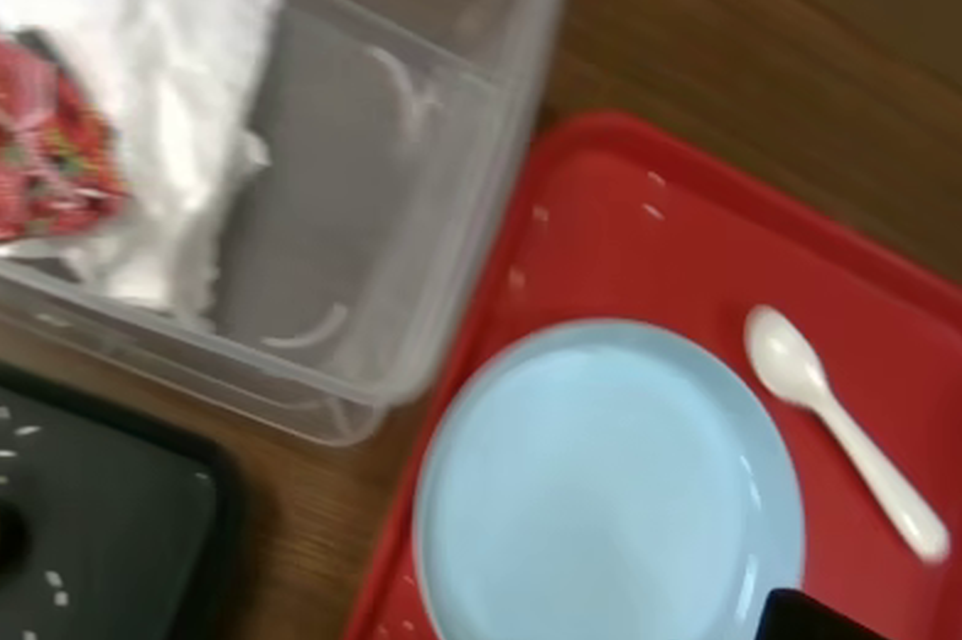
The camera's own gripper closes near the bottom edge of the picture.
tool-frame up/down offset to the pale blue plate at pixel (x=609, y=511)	15.5 cm down.
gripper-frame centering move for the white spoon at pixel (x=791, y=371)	20.2 cm right; 10.6 cm down.
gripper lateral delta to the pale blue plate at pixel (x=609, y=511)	10.8 cm right.
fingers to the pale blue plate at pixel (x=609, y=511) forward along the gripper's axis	22.4 cm.
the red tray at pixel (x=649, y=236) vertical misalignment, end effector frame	4.9 cm down.
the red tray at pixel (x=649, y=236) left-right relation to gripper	Right.
